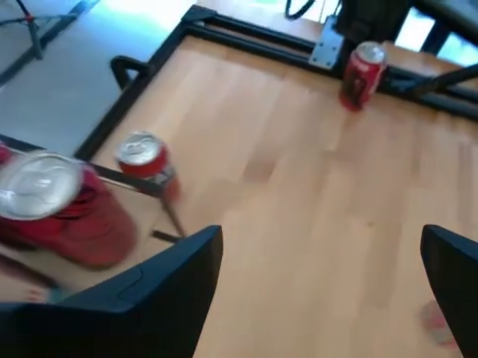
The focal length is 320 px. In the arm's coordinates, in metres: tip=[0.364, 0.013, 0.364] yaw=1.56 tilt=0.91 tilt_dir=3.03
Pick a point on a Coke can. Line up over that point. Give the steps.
Coke can: pixel (1, 279)
Spot straight below the gripper: (261, 345)
Error right in the picture ~ -0.169 m
Error up in the picture ~ 0.009 m
Picture right, in the arm's axes = (cos(yaw), sin(yaw)) = (cos(1.56), sin(1.56)) = (0.011, 1.000)
Picture up, in the arm's axes = (-sin(yaw), cos(yaw)) = (-1.000, 0.011)
Move = error right * picture right + error up * picture up = -0.169 * (0.011, 1.000) + 0.009 * (-1.000, 0.011) = (-0.011, -0.169) m
New position = tip + move = (0.364, 0.013) + (-0.011, -0.169) = (0.353, -0.156) m
Distance to move = sqrt((-0.011)**2 + (-0.169)**2) = 0.169 m
Lined up to begin with (within 0.02 m)? 0.169 >= 0.02, so no
